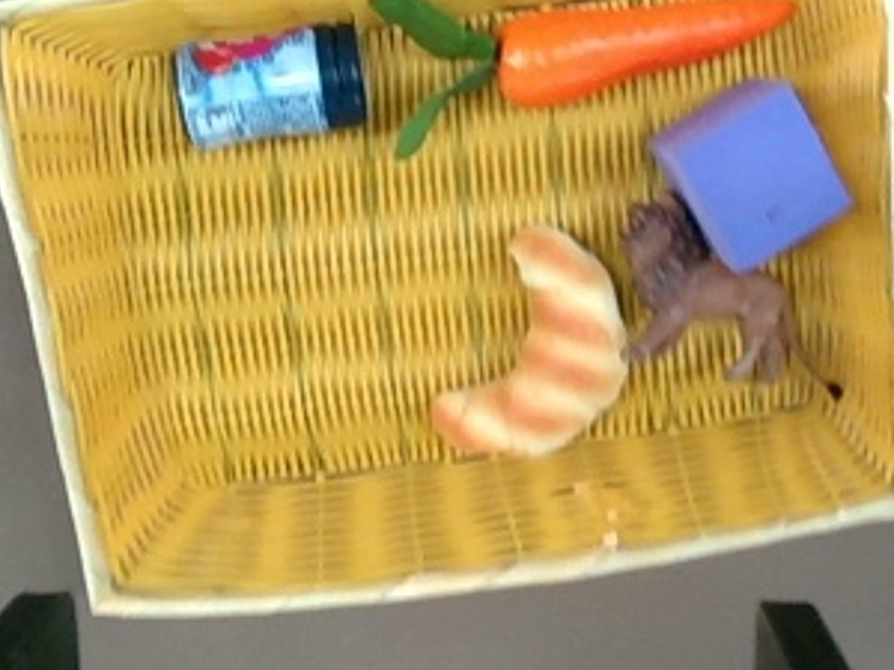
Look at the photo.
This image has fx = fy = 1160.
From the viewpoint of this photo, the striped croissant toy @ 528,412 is 542 millimeters away.
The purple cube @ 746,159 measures 62 millimeters across.
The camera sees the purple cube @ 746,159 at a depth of 496 millimeters.
